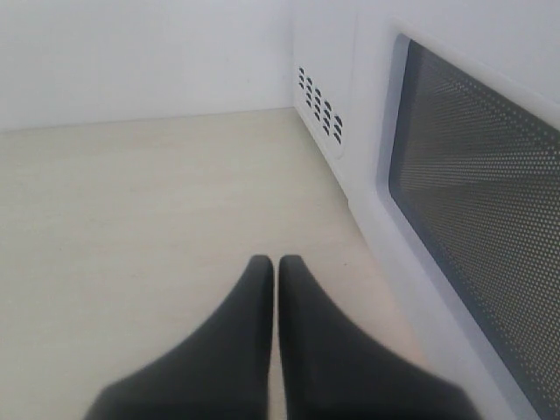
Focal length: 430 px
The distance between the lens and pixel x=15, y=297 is 36 cm.
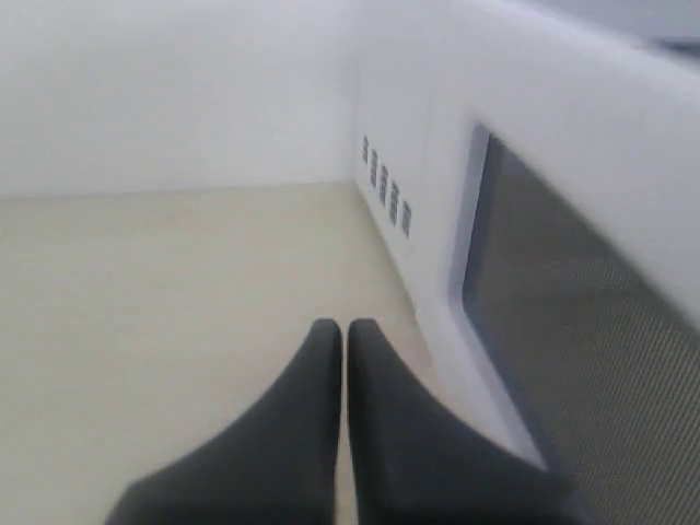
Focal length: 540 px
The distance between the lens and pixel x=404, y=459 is 6 cm.
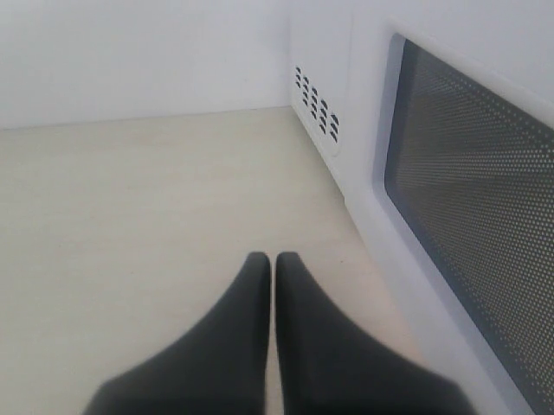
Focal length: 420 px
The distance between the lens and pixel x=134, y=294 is 36 cm.
